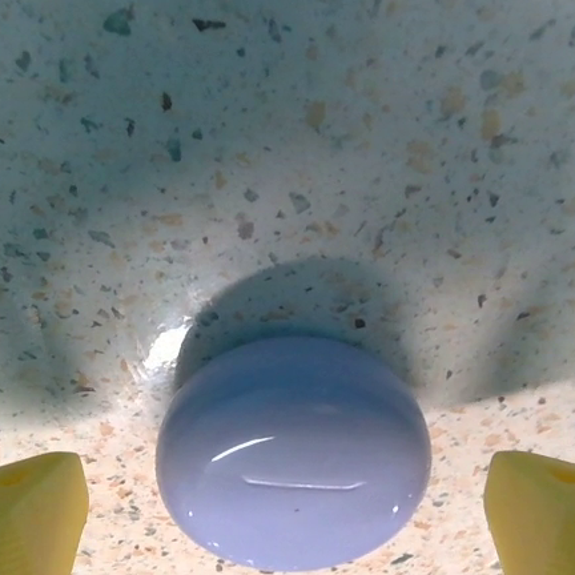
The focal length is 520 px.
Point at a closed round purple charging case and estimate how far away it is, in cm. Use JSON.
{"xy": [293, 450], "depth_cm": 8.3}
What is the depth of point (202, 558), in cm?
12.6
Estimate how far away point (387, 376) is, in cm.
9.1
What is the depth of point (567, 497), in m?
0.072
